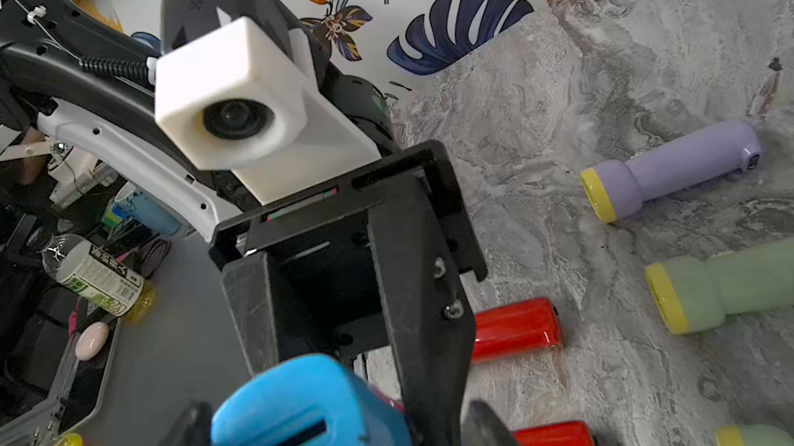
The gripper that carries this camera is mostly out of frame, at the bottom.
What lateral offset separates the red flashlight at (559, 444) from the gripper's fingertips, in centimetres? 14.2 cm right.
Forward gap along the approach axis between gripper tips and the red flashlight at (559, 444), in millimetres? 138 mm.
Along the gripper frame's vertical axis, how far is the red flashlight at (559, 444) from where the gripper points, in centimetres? 20.4 cm down.
